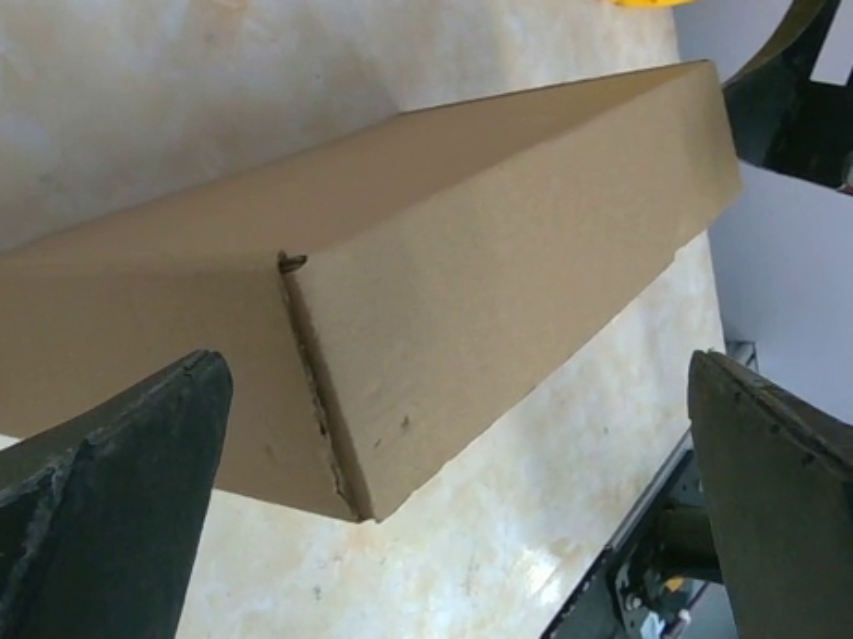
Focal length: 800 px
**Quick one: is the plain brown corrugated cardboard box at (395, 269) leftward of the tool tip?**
Yes

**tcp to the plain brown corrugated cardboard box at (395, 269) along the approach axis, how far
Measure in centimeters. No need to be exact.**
3 cm

